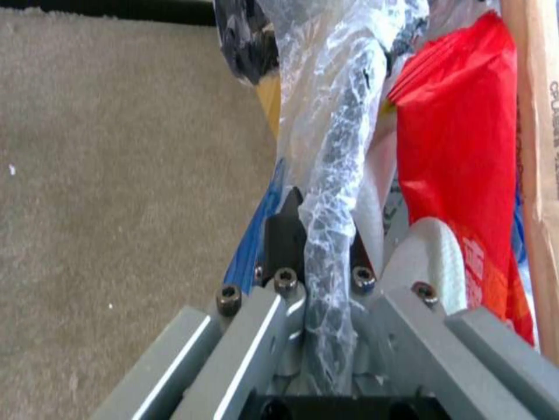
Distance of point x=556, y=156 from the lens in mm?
~135 millimetres.
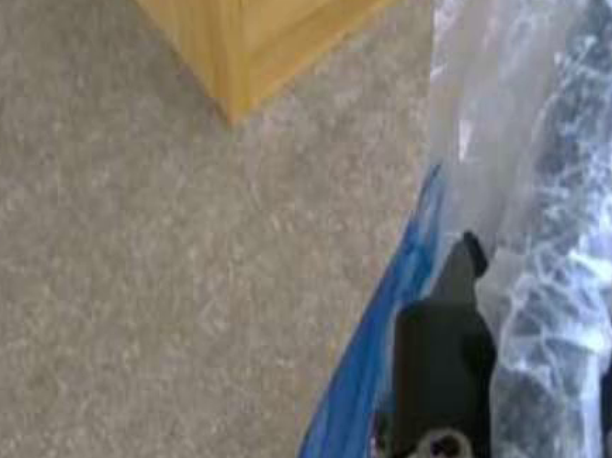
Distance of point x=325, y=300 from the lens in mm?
~472 millimetres.
